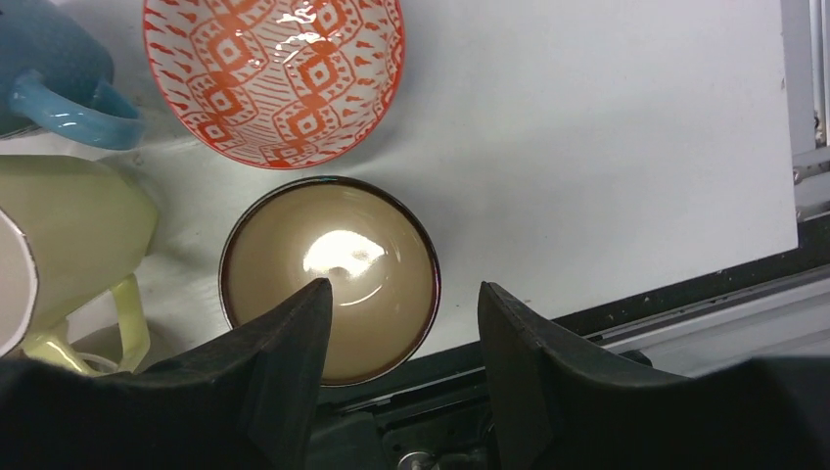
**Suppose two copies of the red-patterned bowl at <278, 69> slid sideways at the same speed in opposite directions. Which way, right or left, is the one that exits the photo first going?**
left

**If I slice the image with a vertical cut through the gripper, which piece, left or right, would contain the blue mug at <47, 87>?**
left

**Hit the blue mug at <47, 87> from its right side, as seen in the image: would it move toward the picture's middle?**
no

